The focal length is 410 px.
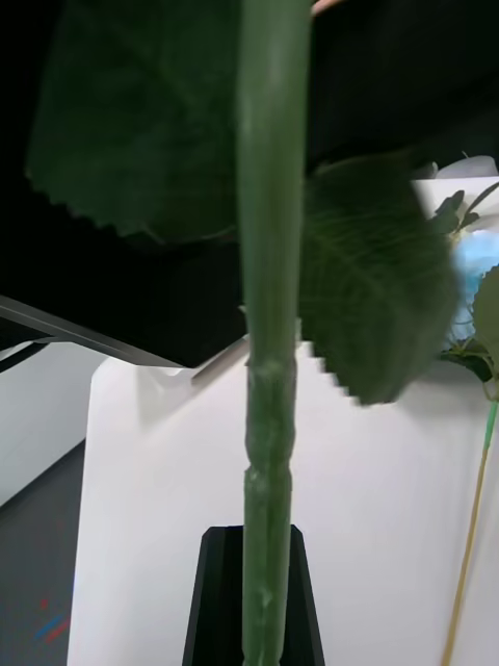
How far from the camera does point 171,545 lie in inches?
15.58

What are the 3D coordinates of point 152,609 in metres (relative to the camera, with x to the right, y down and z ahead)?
(-0.080, 0.239, 0.352)

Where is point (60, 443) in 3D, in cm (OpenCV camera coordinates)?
(-114.7, 68.5, 254.6)

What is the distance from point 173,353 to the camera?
0.080 meters

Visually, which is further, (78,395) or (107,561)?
(78,395)

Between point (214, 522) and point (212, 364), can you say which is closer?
point (214, 522)

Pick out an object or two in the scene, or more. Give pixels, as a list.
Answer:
- stem (270, 342)

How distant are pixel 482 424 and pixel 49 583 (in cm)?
205.3

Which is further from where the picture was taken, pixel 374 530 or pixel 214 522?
pixel 214 522

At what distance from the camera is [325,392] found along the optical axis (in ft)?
1.405

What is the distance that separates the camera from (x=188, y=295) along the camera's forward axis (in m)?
0.079

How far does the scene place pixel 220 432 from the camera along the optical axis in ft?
1.595

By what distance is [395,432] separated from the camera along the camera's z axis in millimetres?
341

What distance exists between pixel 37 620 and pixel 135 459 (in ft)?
5.218

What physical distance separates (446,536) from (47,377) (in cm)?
249.7

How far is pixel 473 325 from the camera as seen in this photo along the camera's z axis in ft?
0.953

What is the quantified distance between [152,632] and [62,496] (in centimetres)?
222.4

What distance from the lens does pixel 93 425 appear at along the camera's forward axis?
728 millimetres
